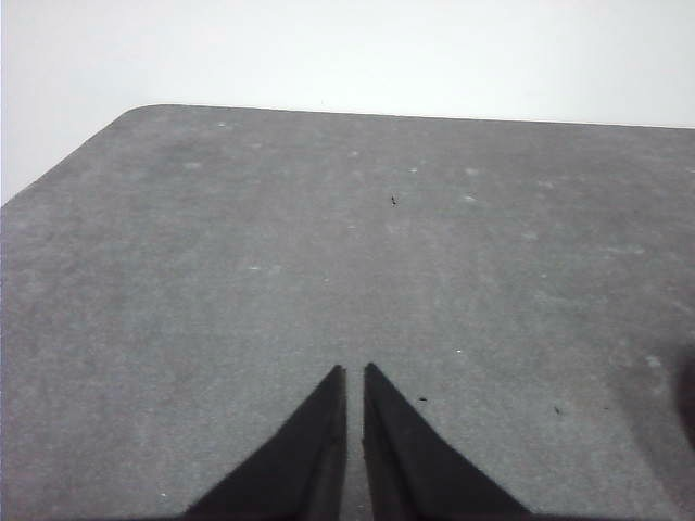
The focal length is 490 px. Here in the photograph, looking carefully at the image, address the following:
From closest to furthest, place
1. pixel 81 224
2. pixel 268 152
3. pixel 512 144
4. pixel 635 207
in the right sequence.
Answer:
pixel 81 224, pixel 635 207, pixel 268 152, pixel 512 144

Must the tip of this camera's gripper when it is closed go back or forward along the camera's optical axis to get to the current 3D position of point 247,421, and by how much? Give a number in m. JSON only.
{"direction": "forward", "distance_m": 0.130}

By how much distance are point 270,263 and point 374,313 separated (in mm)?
96

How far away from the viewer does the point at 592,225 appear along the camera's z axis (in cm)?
45.6

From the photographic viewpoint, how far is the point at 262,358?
11.47 inches

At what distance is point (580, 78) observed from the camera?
68.3 cm

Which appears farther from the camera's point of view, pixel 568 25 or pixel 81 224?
pixel 568 25

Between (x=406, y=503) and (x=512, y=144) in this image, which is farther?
(x=512, y=144)

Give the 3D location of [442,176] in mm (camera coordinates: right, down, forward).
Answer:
(95, -92, 537)

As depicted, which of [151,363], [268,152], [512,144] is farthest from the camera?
[512,144]

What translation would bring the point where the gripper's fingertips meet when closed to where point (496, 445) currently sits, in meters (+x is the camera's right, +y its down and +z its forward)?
(0.070, 0.063, 0.125)

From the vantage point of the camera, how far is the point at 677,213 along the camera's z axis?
0.48 meters

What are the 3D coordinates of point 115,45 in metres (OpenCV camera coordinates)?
(-0.312, -0.281, 0.645)

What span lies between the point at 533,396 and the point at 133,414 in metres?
0.21

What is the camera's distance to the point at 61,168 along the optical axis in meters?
0.50

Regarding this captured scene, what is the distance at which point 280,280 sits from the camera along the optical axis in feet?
1.18

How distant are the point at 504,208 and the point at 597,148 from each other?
24.6 cm

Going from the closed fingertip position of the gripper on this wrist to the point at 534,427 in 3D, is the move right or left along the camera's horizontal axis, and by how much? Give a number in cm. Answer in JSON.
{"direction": "right", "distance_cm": 9.3}

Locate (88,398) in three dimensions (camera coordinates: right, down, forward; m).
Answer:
(-0.141, 0.073, 0.261)

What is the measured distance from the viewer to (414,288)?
0.36 meters

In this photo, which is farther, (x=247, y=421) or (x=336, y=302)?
(x=336, y=302)

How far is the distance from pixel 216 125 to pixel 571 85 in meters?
0.49

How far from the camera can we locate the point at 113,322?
31.2 centimetres

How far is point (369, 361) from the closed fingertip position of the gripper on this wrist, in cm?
17.3

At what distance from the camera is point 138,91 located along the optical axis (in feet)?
2.22

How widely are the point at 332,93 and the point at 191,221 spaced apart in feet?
1.14

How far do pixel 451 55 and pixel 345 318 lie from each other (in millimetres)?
478
